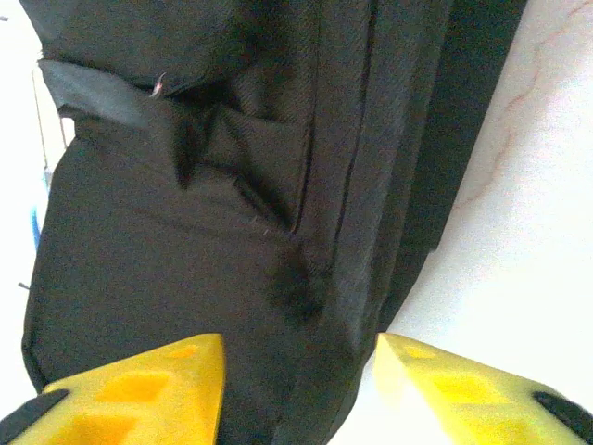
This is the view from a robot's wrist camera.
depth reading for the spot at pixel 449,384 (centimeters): 7.1
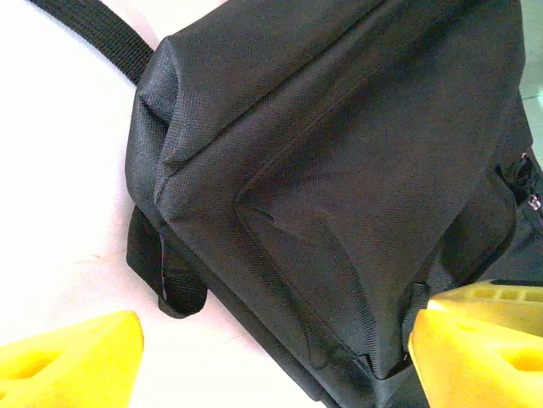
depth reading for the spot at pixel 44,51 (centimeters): 16.4
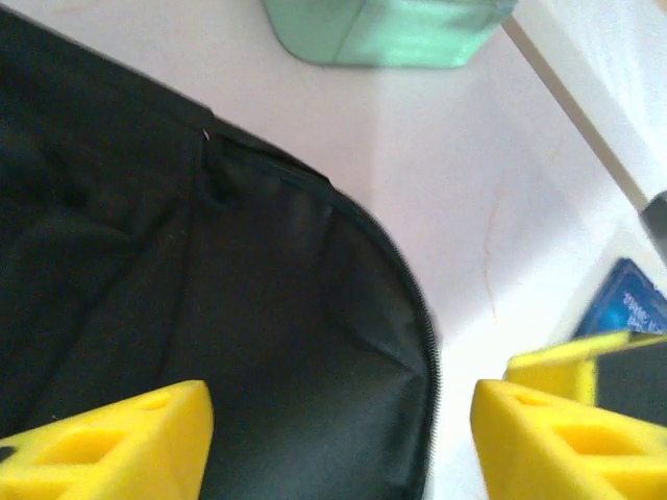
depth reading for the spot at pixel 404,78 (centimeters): 44.6
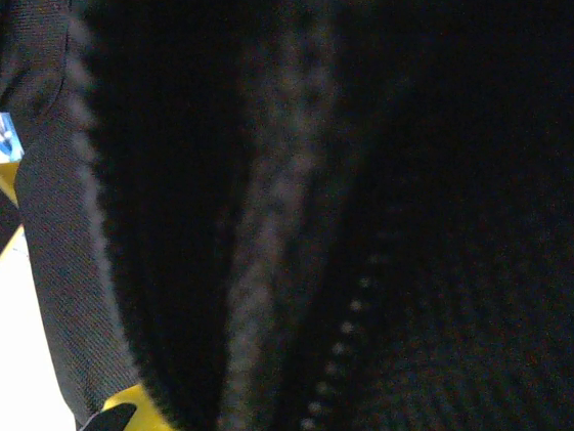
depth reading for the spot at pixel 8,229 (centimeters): 21.2
